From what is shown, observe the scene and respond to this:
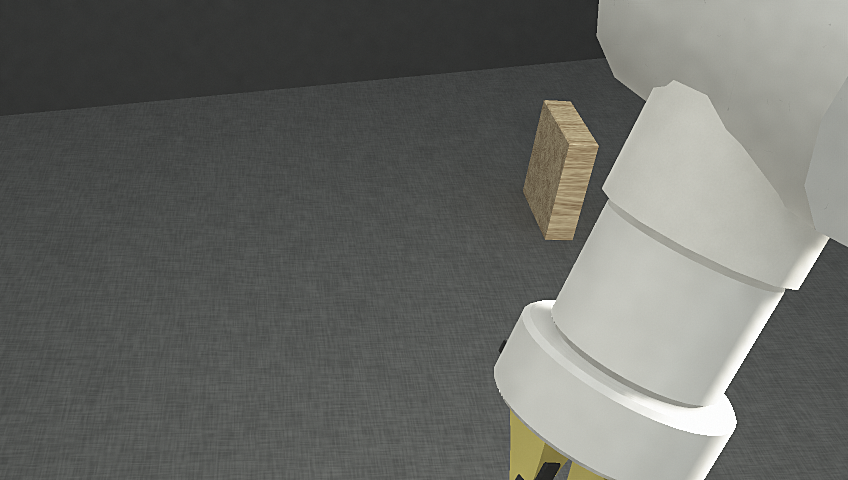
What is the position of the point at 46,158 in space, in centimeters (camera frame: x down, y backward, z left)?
(-25.8, -282.0, 119.6)

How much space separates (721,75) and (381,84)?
3.422 m

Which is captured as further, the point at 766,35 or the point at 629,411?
the point at 629,411

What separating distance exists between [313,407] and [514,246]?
0.943 m

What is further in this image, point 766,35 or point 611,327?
point 611,327

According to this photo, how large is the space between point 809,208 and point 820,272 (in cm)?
290.2

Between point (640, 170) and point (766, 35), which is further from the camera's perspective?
point (640, 170)

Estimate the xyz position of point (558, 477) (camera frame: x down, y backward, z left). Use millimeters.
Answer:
(539, -2018, -305)

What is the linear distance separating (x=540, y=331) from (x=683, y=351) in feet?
0.150

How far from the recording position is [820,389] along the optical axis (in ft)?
7.871

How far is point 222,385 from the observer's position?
83.15 inches

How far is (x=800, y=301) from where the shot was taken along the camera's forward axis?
2733 mm

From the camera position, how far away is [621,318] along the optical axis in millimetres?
273

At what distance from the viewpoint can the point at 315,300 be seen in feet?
7.939

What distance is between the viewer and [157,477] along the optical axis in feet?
6.131

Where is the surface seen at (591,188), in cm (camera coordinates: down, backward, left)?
(-18.2, -313.7, -59.0)

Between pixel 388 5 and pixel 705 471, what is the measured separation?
334.0 centimetres

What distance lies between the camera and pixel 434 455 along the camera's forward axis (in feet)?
6.634

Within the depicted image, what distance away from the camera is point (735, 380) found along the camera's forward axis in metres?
2.382

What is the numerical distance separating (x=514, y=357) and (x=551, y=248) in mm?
2520

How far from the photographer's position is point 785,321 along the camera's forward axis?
8.646ft
